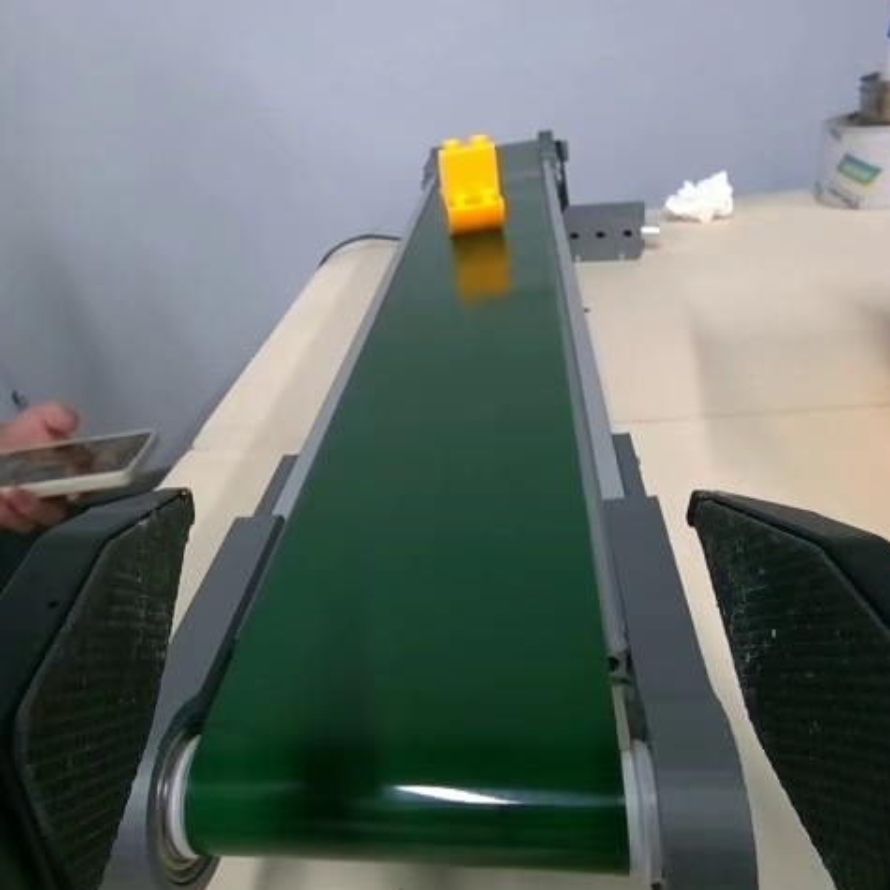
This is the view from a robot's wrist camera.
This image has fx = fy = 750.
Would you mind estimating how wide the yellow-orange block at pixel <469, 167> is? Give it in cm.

3.3 cm.

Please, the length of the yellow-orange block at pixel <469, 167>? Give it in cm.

5.0 cm.

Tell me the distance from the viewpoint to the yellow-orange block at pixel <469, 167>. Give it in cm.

42.3 cm.

